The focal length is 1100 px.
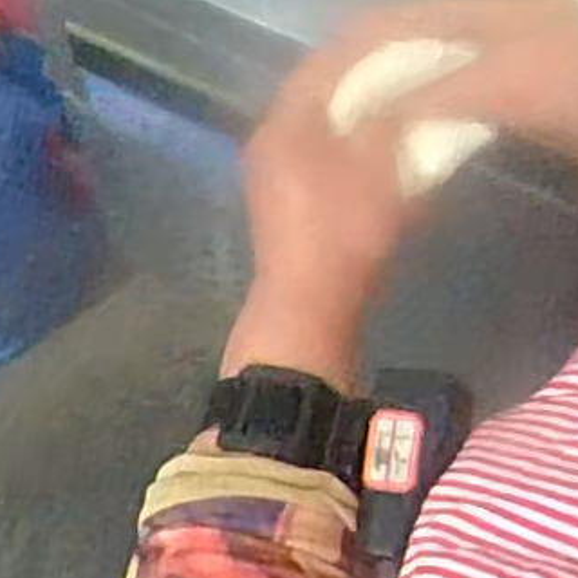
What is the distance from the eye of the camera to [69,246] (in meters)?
1.283

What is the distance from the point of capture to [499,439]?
16.78 inches

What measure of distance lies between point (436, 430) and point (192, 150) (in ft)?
2.128

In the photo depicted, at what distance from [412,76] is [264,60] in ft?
1.315

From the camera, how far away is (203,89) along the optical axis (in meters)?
0.924

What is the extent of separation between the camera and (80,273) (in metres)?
1.332

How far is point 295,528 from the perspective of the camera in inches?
15.24

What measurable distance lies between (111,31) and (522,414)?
573 mm

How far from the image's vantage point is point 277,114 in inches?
18.16

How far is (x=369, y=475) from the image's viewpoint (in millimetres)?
402

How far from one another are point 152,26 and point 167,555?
1.834 feet

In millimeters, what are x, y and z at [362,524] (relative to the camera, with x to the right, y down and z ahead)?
(26, 84, 401)

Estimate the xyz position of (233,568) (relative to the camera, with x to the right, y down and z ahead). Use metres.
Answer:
(-0.019, 0.094, 0.378)

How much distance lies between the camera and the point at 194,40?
858mm

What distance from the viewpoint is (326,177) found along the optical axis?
0.457 m

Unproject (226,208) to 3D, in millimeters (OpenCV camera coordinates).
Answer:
(-63, -81, 1096)
